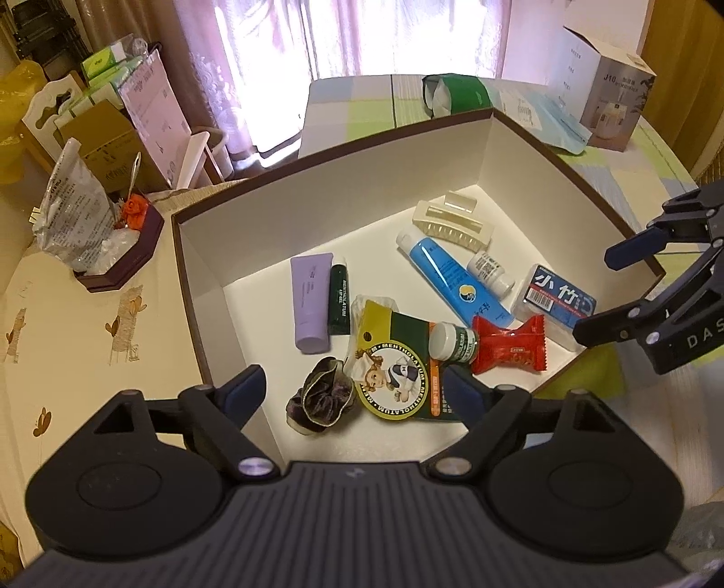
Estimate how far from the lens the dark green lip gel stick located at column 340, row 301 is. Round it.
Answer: 31 cm
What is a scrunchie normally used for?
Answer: Tying back hair
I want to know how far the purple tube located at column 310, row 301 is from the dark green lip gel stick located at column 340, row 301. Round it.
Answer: 3 cm
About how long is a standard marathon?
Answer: About 42.2 kilometres
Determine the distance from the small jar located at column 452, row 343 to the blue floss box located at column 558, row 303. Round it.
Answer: 12 cm
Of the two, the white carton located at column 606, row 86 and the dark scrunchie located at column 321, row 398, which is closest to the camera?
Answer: the dark scrunchie
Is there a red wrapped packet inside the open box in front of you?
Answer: Yes, there is a shiny red packet in the box.
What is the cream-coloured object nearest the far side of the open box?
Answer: It's a cream-coloured hair claw clip.
